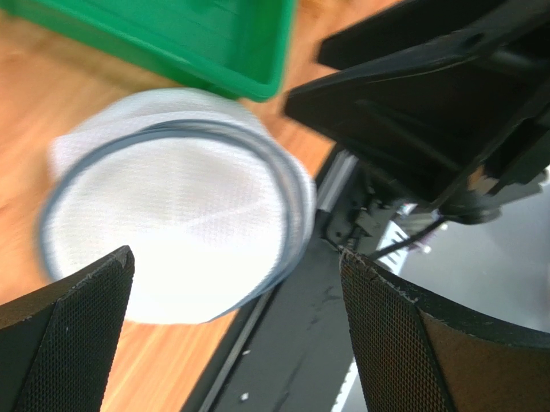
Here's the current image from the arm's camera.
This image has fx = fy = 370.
Question: Along the direction of approach, how far does the green tray at x=211, y=43 lie ahead of the tips in inches?
Answer: Still 10.0 inches.

Question: Is the green tray at x=211, y=43 rightward of where the gripper currently is? Answer yes or no.
Answer: No.

